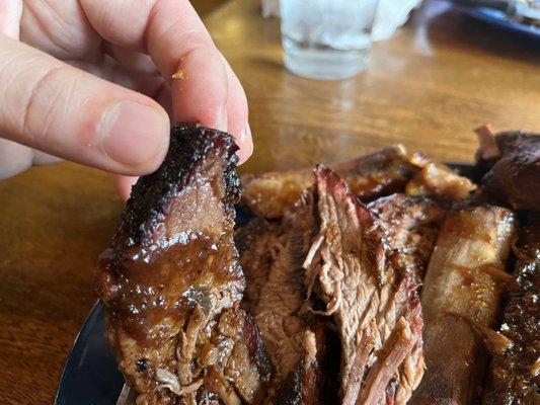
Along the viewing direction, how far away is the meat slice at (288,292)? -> approx. 29.6cm
